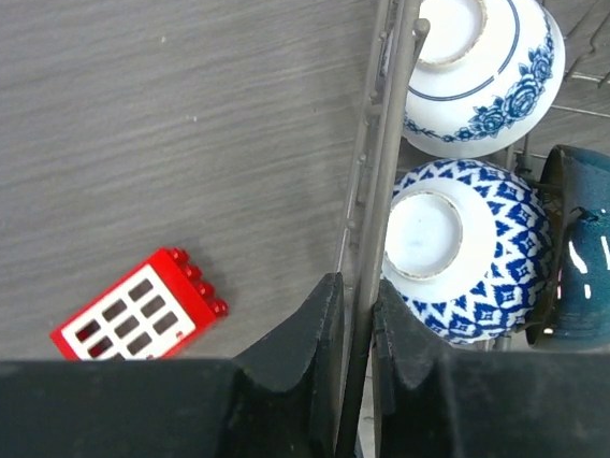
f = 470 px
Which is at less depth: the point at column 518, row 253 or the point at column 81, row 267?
The point at column 518, row 253 is closer to the camera.

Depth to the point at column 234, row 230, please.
It's about 36.5 cm away.

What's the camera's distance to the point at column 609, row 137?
33.8 cm.

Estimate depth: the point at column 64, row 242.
That's 37.6 cm.

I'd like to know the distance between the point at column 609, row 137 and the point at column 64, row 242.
Roughly 43.1 cm in a straight line.

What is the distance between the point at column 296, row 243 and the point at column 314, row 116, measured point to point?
My estimate is 10.2 cm.

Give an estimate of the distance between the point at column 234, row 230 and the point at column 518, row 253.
Somewhere around 21.5 cm.

